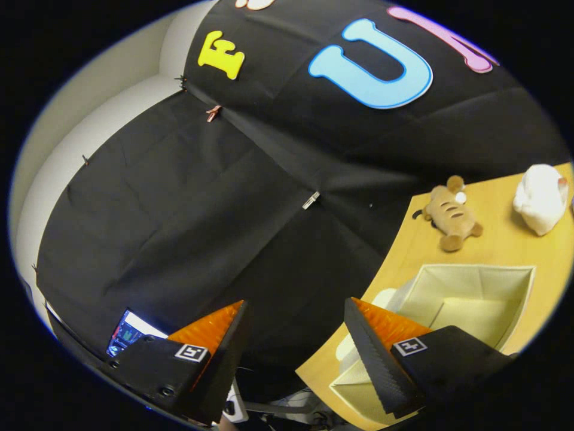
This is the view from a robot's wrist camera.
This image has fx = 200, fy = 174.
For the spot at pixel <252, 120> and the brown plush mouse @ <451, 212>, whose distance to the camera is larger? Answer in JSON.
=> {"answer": "spot at pixel <252, 120>"}
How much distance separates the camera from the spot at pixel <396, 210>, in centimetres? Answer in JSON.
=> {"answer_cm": 81.8}
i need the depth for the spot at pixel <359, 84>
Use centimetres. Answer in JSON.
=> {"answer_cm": 43.3}
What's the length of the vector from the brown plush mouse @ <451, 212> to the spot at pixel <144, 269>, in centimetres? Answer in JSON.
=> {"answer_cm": 107.8}
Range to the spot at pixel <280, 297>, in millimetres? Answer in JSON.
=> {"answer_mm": 781}
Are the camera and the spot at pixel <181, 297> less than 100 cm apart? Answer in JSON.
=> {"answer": true}
